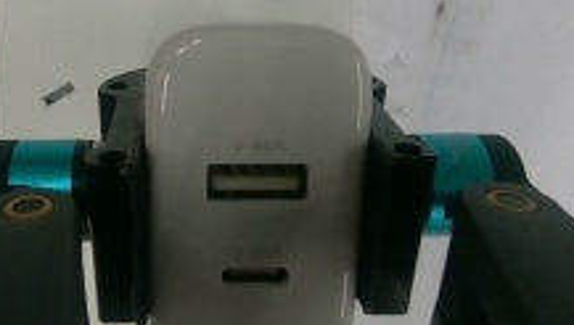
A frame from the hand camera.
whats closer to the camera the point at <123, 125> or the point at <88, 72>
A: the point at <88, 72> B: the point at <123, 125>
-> B
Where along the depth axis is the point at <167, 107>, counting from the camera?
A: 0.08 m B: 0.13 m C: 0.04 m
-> A
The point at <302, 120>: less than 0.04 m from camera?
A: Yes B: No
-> B
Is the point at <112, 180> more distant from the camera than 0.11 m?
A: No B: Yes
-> A
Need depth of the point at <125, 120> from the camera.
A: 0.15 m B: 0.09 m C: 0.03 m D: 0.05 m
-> B
